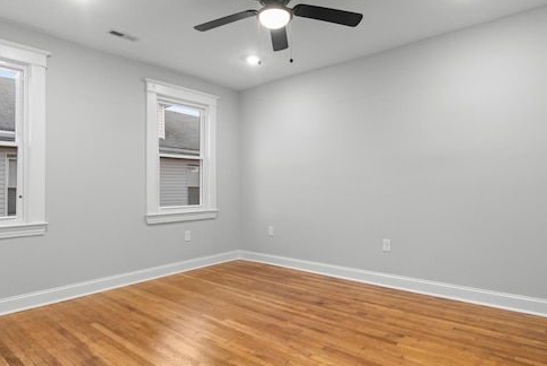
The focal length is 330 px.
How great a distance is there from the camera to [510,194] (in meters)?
3.03

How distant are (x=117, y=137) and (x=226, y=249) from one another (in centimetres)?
225

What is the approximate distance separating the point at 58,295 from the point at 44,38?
255 cm

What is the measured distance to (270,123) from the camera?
4.94 metres

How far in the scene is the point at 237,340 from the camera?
2394mm

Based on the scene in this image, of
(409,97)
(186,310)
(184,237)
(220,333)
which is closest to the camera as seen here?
(220,333)

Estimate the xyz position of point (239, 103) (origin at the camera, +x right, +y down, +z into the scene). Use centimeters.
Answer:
(-55, -128, 535)

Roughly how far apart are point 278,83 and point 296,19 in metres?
1.79

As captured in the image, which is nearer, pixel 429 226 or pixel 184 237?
pixel 429 226

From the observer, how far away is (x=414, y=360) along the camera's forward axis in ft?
6.89

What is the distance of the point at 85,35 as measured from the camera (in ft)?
11.0

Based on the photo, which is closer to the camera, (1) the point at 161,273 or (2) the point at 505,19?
(2) the point at 505,19

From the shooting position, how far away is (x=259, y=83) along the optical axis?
4.96m

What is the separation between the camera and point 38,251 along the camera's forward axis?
10.4ft

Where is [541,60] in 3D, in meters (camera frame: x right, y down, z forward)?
(2.36, -1.07, 2.91)

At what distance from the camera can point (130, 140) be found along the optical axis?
3.95 meters

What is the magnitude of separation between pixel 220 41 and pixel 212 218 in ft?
8.05

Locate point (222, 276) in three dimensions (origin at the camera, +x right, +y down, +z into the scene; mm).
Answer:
(-651, 1199, 4190)

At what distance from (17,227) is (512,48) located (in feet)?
15.9

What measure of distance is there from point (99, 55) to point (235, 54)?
4.93 feet

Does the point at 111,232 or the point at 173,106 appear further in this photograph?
the point at 173,106

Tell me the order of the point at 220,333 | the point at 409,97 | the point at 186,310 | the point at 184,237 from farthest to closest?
the point at 184,237 > the point at 409,97 > the point at 186,310 > the point at 220,333

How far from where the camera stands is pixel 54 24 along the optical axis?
10.3ft
